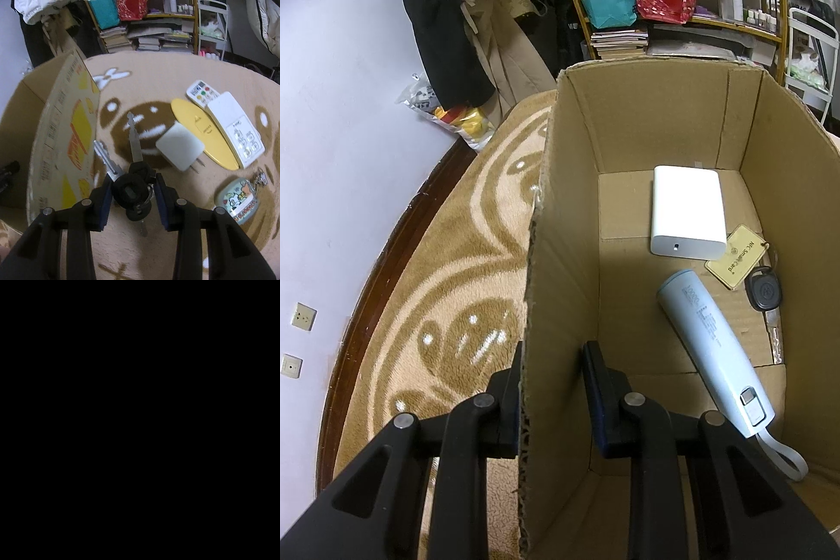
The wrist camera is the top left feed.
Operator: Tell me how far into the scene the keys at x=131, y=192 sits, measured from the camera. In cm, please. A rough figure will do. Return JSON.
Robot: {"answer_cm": 10}
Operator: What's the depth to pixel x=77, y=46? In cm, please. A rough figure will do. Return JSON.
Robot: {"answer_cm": 71}
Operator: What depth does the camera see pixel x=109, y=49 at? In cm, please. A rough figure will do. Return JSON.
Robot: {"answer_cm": 82}
